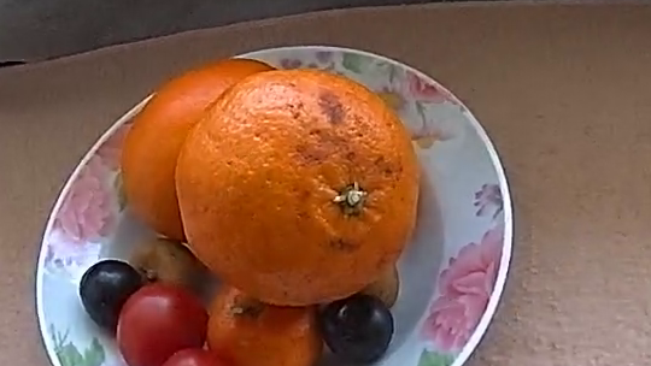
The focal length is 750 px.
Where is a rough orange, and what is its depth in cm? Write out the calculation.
Pixel: (271, 344)
Edges: (208, 331), (319, 359)
Size in the image = sqrt((319 - 208)**2 + (359 - 331)**2) = 114 px
True size ~ 3.8 cm
Depth = focal length * true size / size in the image = 750 * 3.8 / 114 = 25.0 cm
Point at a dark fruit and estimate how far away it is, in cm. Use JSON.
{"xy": [110, 284], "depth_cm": 26.5}
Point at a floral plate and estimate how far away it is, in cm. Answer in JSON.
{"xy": [452, 269], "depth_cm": 25.1}
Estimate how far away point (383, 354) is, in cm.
24.6
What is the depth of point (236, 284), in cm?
22.4
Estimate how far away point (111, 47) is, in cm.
36.5
